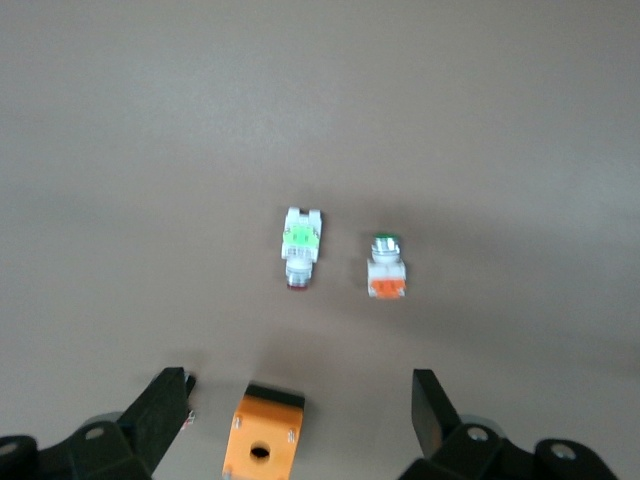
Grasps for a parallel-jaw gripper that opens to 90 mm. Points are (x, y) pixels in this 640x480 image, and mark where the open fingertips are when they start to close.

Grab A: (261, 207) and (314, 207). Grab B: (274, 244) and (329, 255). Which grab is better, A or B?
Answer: B

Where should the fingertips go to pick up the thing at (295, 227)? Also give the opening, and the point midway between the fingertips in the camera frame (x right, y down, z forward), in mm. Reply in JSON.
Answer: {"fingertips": [[276, 246], [328, 250]], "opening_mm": 57, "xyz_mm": [-22, 4, 417]}

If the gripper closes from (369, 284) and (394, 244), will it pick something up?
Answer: No

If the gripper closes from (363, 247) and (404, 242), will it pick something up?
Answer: Yes

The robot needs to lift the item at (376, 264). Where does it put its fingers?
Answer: [[358, 264], [411, 264]]

